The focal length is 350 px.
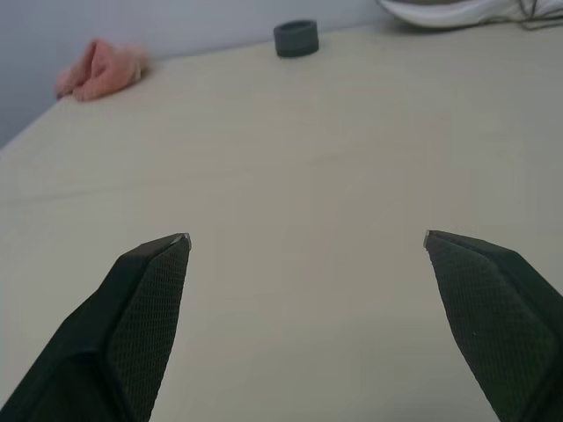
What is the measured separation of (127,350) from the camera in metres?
0.062

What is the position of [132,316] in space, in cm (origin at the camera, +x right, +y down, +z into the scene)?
(-2.8, 1.9, 6.4)

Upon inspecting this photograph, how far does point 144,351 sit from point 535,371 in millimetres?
72

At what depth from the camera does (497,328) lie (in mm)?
70

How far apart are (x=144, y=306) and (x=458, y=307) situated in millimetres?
73

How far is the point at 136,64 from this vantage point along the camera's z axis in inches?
20.02

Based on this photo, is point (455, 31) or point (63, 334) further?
point (455, 31)

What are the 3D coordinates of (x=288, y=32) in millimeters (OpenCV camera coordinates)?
(10, -250, 479)

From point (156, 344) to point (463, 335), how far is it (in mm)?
72

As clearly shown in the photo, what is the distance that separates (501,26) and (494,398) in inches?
21.46

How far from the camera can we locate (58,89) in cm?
52.1

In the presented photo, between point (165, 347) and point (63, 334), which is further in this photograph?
point (165, 347)

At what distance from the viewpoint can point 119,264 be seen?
2.92 inches

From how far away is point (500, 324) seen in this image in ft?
0.227

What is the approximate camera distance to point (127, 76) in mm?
502

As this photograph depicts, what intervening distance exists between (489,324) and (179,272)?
0.075 metres

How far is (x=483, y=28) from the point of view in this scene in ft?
1.524

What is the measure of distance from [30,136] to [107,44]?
16.7cm

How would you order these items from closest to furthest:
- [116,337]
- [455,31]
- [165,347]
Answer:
[116,337]
[165,347]
[455,31]

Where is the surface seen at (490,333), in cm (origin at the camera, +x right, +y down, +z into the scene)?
(4.4, 2.6, 7.2)

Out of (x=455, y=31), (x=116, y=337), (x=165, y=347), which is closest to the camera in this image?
(x=116, y=337)

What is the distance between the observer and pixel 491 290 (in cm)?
7.2
